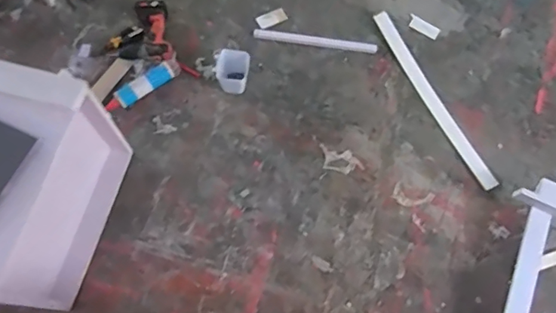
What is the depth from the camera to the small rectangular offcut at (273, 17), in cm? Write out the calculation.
Edges: (257, 25), (286, 13)
Actual size across the view ≈ 12.6 cm
Apparent size = √((286 − 257)² + (25 − 13)²) = 31 px
Focal length ≈ 470 px
Depth = focal length × actual size / apparent size = 470 × 12.6 / 31 = 191.0 cm
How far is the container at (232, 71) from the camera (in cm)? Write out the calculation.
Edges: (232, 49), (232, 94)
Actual size across the view ≈ 16.7 cm
Apparent size = 94 − 49 = 45 px
Depth = focal length × actual size / apparent size = 470 × 16.7 / 45 = 174.4 cm
